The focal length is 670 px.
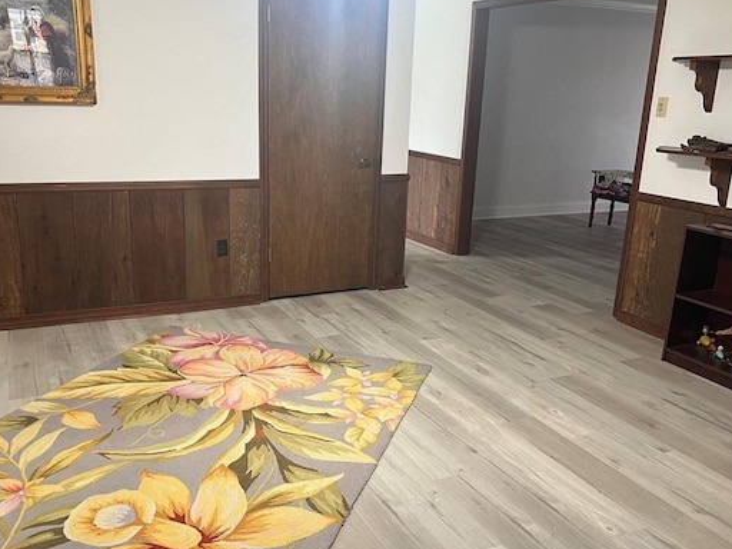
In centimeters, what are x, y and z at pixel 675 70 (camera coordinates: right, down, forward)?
(175, -115, 389)

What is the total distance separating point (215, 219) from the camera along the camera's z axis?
13.9 ft

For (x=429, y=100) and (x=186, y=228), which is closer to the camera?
(x=186, y=228)

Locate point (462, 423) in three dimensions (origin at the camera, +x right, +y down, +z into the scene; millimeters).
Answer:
(422, 656, 2956)

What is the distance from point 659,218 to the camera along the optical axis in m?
4.07

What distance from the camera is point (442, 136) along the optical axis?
6129 mm

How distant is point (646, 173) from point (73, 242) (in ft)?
11.3

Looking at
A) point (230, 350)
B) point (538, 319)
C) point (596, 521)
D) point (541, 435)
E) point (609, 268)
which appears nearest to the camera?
point (596, 521)

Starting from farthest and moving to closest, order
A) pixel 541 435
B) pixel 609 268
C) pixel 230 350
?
pixel 609 268 → pixel 230 350 → pixel 541 435

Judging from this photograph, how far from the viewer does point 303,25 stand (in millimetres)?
4196

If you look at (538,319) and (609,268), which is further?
(609,268)

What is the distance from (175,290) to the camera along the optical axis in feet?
13.9

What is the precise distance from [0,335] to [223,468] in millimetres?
1995

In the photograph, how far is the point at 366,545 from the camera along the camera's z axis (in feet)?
7.04

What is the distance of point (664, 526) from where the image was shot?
2.31 meters

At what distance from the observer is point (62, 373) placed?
129 inches

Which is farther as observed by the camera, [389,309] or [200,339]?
[389,309]

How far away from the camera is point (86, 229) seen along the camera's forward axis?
3.90 meters

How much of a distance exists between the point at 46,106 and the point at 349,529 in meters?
2.85

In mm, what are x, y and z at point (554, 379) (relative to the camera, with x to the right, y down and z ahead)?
(957, 537, 3460)

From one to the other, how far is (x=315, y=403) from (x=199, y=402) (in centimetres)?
53

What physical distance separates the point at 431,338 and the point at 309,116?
1623 mm

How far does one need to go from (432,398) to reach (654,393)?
1104 millimetres
